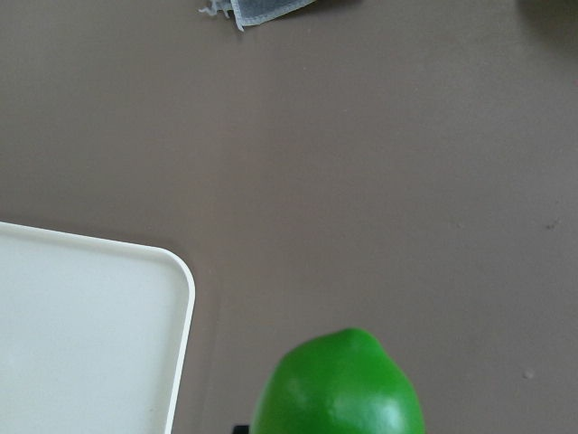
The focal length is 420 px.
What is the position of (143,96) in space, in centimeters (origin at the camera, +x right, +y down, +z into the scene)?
(-12.3, -10.0, 35.0)

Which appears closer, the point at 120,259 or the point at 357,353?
the point at 357,353

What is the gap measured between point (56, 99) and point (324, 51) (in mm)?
241

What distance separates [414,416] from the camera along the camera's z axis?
13.6cm

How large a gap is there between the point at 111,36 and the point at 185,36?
0.238 ft

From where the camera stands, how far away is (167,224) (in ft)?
1.07

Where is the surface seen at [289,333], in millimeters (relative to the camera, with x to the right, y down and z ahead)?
(0, 83, 293)

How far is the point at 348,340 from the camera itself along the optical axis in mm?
158

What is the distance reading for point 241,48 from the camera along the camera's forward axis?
0.34 meters

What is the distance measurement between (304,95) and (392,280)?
15.1 cm

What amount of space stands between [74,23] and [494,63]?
0.36 metres

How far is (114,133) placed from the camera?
0.35 m

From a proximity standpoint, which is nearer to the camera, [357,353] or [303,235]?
[357,353]

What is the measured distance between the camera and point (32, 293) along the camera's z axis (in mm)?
346

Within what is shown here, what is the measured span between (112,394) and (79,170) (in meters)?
0.18

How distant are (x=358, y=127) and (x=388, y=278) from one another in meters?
0.11

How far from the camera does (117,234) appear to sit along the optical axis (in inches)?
13.24

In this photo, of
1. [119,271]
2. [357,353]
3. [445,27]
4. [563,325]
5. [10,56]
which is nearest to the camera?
[357,353]

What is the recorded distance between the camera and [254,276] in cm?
30.5

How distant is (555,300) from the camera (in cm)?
25.9

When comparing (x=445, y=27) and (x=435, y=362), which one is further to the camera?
(x=445, y=27)

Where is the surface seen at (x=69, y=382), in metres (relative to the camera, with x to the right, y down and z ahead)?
(-0.173, 0.130, 0.326)

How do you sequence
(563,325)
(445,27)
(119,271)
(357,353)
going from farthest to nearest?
(119,271)
(445,27)
(563,325)
(357,353)
